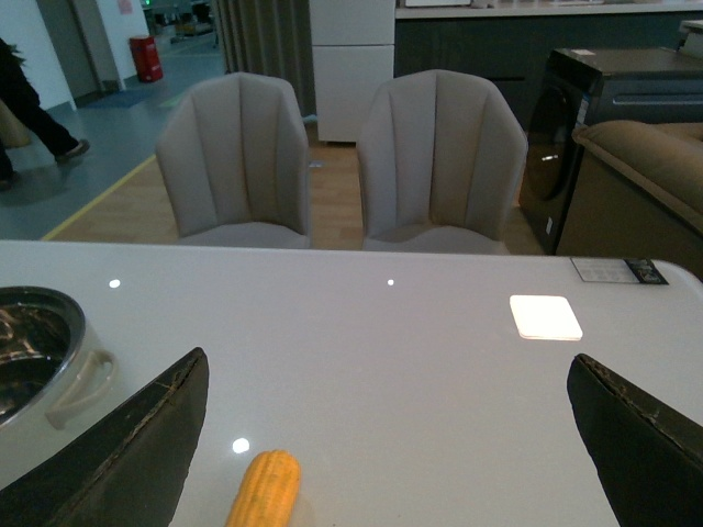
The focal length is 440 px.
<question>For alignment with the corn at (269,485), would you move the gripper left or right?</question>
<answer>left</answer>
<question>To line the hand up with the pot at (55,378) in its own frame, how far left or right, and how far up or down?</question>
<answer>left: 26.0 cm, then down: 19.5 cm</answer>
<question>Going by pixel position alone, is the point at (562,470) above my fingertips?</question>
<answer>no</answer>
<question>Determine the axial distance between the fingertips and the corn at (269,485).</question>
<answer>15.7 cm</answer>
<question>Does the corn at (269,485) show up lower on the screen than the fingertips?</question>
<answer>yes</answer>
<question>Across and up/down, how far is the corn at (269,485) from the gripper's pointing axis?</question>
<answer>left: 8.0 cm, then down: 28.3 cm</answer>
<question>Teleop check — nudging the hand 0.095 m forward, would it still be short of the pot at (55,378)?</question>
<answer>yes</answer>
